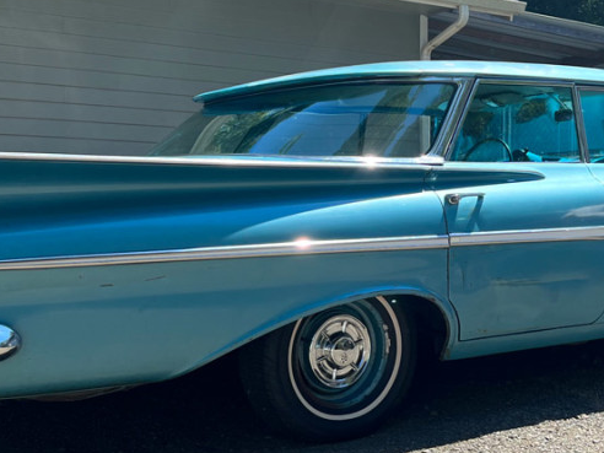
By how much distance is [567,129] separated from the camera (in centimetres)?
433

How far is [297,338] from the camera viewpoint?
3.42 meters

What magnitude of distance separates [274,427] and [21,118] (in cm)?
537

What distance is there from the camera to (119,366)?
10.0 ft

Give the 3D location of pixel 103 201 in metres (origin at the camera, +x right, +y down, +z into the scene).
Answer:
(-0.61, -0.08, 3.07)

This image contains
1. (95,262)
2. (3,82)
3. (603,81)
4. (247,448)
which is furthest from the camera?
(3,82)

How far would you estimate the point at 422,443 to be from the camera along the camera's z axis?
3.55 metres

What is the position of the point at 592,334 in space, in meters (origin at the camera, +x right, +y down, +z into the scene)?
(1.26, 0.47, 4.11)

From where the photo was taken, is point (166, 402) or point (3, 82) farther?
point (3, 82)

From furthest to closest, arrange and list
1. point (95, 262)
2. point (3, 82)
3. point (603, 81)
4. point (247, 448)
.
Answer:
point (3, 82)
point (603, 81)
point (247, 448)
point (95, 262)

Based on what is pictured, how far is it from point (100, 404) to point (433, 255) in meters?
1.58

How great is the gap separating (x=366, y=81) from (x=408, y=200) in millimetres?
682

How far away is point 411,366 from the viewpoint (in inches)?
146

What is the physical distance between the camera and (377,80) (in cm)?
406

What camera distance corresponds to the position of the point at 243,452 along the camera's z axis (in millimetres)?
3508

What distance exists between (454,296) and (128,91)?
5.47 meters

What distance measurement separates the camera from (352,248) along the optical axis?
3426 millimetres

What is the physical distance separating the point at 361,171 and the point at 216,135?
947 millimetres

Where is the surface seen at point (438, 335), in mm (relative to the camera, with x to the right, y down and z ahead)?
(535, 426, 3749)

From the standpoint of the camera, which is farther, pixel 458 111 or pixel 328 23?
pixel 328 23

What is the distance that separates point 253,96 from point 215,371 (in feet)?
4.05

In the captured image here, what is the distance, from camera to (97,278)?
117 inches

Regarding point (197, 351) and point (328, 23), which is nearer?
point (197, 351)
